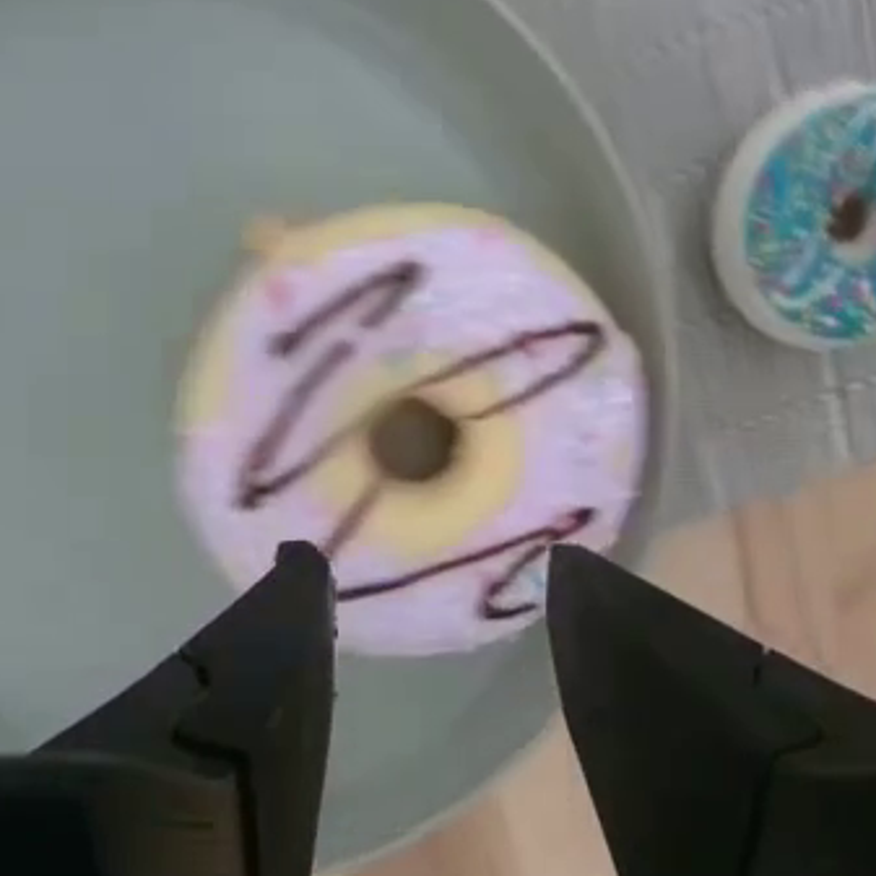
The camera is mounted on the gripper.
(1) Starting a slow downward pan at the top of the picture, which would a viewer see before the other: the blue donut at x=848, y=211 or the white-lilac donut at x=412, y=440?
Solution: the blue donut
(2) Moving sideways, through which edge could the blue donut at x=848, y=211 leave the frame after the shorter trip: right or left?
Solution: right
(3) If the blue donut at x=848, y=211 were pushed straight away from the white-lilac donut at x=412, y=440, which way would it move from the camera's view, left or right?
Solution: right
